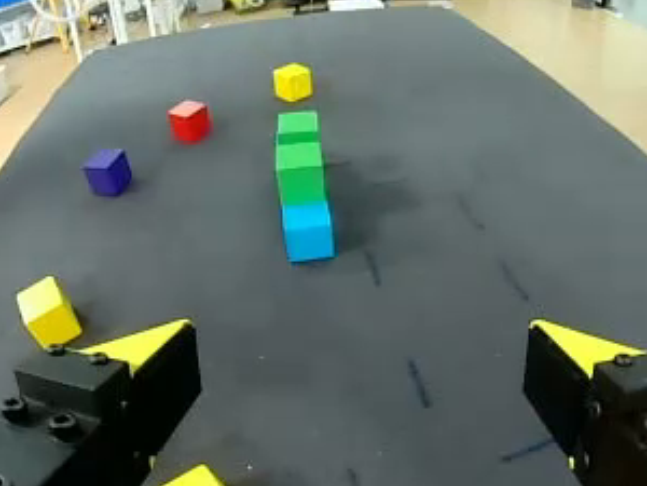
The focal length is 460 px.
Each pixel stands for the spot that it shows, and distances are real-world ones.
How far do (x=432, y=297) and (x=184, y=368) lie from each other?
197mm

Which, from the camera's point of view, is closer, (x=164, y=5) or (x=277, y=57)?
(x=277, y=57)

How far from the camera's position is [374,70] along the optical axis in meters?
0.536

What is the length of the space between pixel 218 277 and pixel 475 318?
165 millimetres

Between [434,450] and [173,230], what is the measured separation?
0.241m

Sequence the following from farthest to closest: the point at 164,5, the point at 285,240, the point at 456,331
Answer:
the point at 164,5 > the point at 285,240 > the point at 456,331

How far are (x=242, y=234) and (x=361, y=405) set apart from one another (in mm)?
157

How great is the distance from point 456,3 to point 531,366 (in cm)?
419.6

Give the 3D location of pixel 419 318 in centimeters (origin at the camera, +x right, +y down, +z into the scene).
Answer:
(5.5, 4.5, 26.2)

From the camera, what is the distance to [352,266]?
0.977 feet

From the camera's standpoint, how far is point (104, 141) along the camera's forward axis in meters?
0.451

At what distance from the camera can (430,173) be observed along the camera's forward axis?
0.367m

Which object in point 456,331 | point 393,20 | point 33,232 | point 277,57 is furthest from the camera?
point 393,20

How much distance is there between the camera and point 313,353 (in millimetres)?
251

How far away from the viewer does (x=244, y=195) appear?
0.363 m

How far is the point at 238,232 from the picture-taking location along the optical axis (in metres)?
0.331

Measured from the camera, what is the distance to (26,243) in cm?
33.6

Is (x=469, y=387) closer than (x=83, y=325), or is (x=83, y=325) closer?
(x=469, y=387)

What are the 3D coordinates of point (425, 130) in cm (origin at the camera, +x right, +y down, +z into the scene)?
(9.7, -10.6, 41.8)

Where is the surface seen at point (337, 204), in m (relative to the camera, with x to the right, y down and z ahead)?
(0.011, -0.030, 0.347)

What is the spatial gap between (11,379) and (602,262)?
1.323 feet

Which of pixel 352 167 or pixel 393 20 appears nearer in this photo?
pixel 352 167

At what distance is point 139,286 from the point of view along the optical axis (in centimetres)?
29.7
